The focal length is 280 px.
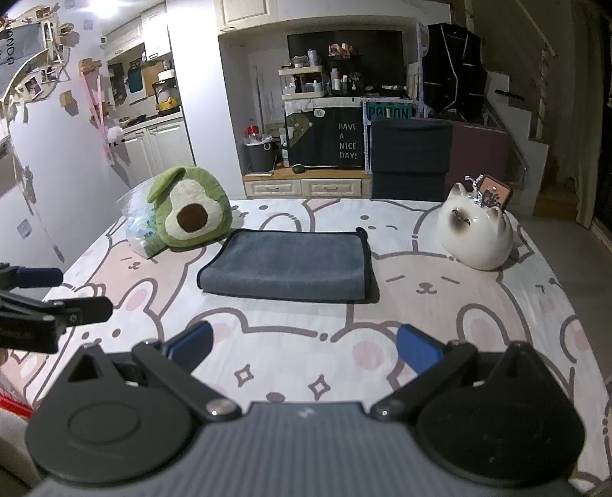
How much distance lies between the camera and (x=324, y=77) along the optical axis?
183.0 cm

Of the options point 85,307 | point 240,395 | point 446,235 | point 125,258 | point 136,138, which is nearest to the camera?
point 85,307

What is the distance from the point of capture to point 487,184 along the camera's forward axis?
1.473ft

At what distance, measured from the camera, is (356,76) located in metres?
1.780

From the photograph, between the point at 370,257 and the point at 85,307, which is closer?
the point at 85,307

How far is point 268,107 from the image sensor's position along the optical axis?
2.319 m

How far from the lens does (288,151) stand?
220.6 centimetres

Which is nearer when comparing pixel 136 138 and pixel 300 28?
pixel 300 28

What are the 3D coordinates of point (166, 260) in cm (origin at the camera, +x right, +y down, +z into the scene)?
(-31.0, 0.1, 58.2)

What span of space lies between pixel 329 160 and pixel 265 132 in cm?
71.1

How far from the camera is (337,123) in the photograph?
197.0 centimetres

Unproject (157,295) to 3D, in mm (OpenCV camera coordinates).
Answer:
(-287, 69, 494)

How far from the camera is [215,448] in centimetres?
4.3

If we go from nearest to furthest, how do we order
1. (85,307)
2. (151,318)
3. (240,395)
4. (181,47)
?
(85,307) < (240,395) < (151,318) < (181,47)

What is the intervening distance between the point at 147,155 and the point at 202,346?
2856mm

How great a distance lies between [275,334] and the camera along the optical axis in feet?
1.328

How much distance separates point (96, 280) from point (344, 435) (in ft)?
2.344

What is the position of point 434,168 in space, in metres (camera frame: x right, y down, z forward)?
(0.596, -0.422, 1.179)

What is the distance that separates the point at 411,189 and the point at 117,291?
4.086 ft

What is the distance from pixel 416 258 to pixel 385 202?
0.743 ft

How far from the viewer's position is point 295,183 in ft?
7.428

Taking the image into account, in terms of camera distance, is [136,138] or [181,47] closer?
[181,47]

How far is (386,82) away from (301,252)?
213.1 cm
